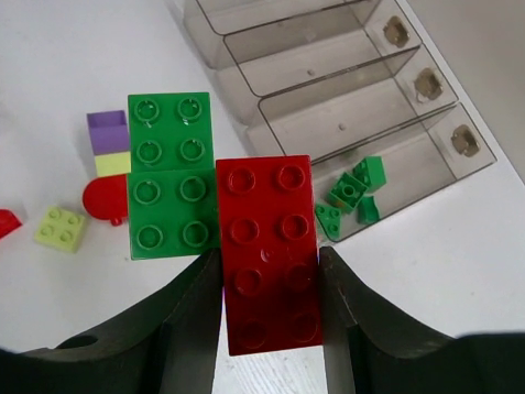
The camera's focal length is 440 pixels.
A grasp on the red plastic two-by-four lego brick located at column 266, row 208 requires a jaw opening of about 30 millimeters.
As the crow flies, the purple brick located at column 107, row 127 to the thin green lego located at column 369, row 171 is 260 millimeters.
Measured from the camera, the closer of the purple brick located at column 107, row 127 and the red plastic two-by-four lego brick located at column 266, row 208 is the red plastic two-by-four lego brick.
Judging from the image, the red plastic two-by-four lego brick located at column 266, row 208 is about 62 millimeters long.
